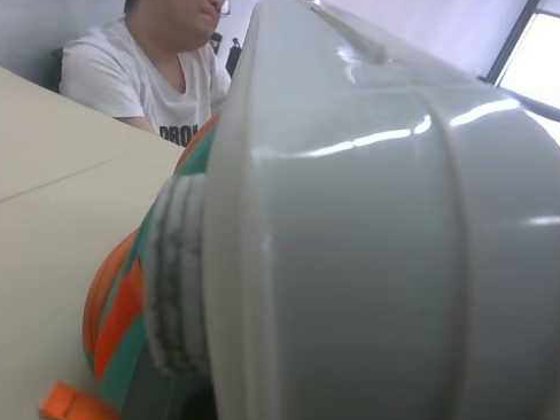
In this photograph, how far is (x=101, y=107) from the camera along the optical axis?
2.792ft

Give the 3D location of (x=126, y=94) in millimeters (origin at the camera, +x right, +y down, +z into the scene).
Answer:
(-302, -228, 880)

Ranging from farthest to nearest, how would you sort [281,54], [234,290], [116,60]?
[116,60] → [281,54] → [234,290]

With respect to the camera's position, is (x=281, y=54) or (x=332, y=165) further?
(x=281, y=54)

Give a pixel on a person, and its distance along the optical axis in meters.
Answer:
(156, 67), 1.157 meters

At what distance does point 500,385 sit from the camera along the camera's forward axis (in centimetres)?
5.1

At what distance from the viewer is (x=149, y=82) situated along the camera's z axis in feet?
3.635

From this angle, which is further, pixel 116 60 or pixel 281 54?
pixel 116 60

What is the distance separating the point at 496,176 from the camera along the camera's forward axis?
55mm

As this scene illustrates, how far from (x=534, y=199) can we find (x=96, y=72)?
94.1cm

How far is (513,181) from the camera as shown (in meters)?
0.055

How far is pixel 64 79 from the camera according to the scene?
0.871 m

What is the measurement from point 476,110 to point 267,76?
3.3 centimetres

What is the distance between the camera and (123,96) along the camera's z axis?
34.29 inches

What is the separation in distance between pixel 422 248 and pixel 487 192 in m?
0.010

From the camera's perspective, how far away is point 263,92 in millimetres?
68

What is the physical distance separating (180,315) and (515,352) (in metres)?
0.037

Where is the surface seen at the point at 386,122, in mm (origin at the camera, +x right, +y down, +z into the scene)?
(14, -12, 62)
